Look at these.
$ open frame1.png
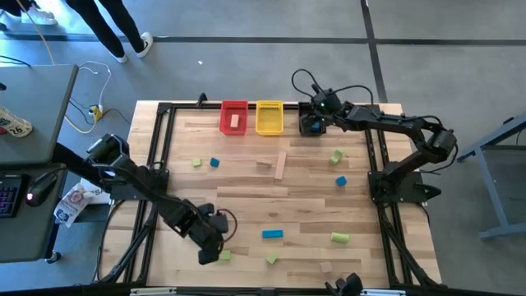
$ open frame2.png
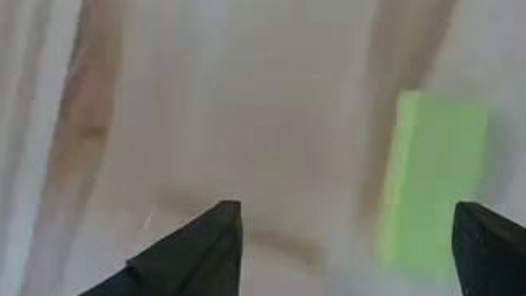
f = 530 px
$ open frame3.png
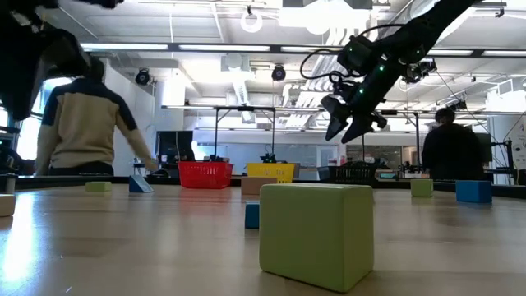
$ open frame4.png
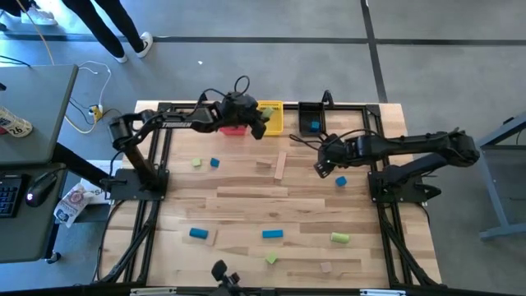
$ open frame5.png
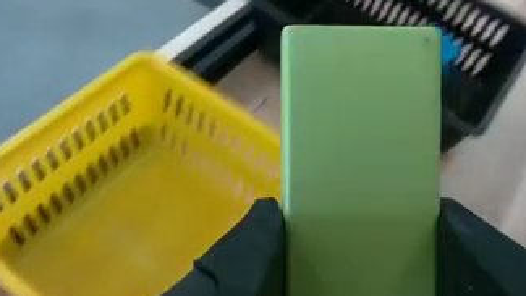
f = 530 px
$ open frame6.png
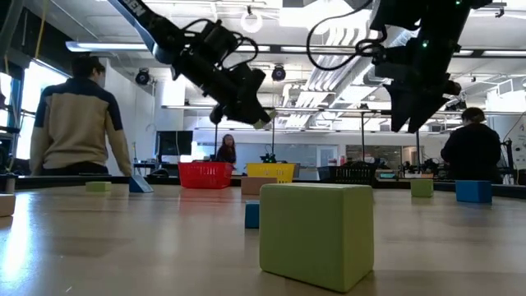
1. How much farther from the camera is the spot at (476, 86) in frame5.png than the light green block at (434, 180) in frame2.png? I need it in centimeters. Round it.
15
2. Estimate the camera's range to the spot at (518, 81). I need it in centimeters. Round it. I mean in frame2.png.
19
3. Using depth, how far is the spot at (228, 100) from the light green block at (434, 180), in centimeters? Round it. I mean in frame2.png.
8
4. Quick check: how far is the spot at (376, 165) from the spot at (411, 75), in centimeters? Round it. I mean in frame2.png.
3
